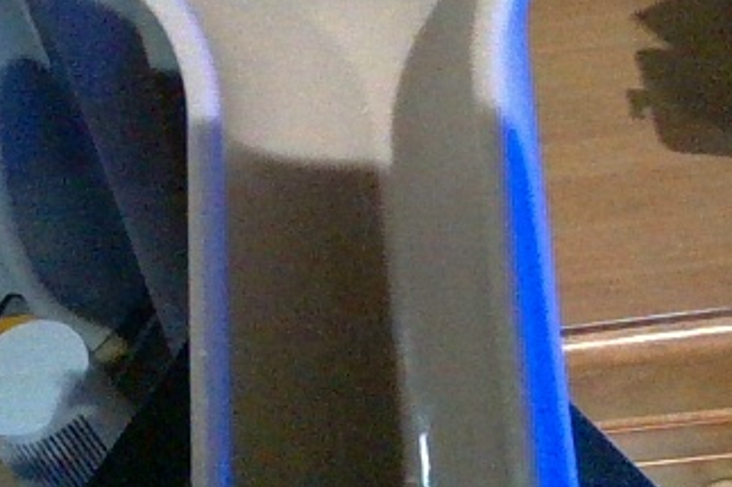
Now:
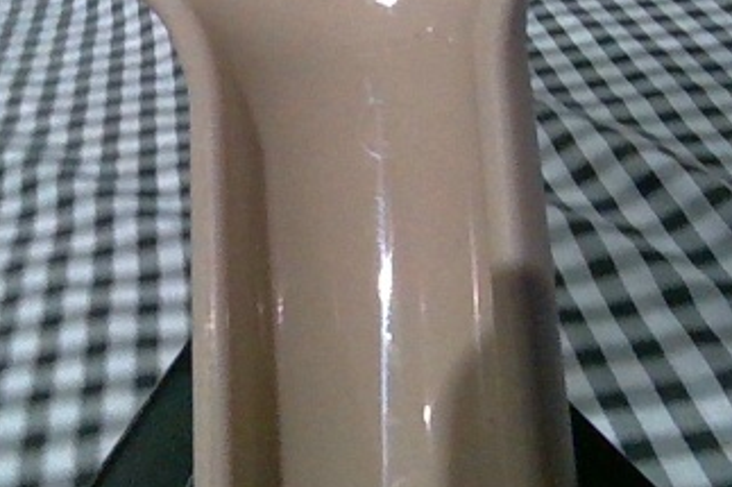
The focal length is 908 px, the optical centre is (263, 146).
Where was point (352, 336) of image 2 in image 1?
moved
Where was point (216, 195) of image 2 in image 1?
moved
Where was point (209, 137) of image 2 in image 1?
moved
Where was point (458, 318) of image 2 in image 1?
moved
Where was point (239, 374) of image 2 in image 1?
on the gripper
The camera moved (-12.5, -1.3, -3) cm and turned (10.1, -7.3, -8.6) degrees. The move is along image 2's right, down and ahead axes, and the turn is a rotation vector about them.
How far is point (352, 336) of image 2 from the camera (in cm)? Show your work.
Match in image 1: it moved, so can't triangulate
Depth by eye ≈ 7.8 cm
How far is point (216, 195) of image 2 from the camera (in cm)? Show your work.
Match in image 1: it moved, so can't triangulate
Depth by eye ≈ 7.7 cm
